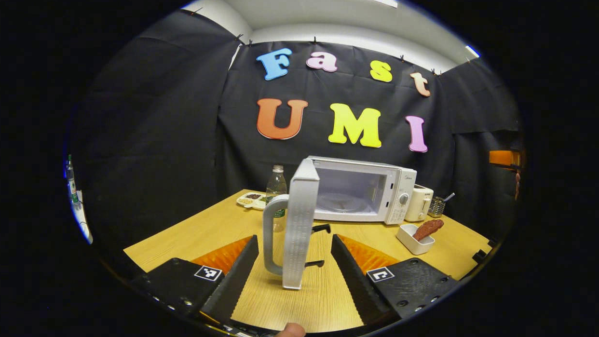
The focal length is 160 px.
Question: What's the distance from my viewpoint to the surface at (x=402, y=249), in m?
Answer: 0.310 meters.

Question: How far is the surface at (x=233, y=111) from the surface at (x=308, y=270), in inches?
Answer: 37.9 inches or so.

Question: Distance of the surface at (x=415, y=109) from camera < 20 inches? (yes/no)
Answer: no

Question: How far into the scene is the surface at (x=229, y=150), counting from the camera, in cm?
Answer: The surface at (x=229, y=150) sits about 87.4 centimeters away.

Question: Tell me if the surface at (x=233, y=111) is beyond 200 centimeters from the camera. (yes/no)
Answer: no

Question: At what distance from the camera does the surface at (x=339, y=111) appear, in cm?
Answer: It's about 88.1 centimeters away.

